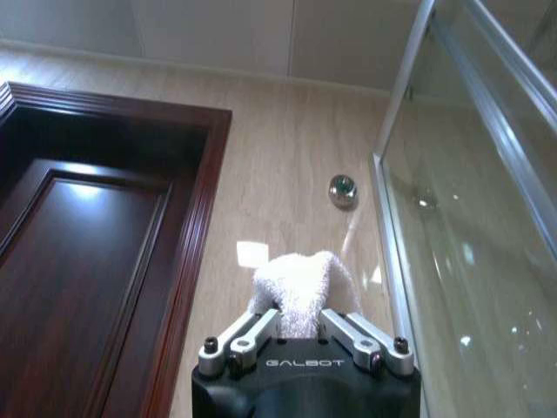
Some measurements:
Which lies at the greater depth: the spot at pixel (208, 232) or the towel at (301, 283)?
The spot at pixel (208, 232).
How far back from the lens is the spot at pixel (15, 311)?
77.7 centimetres.
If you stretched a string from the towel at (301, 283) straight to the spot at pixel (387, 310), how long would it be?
64.4 centimetres.
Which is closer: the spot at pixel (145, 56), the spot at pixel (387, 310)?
The spot at pixel (387, 310).
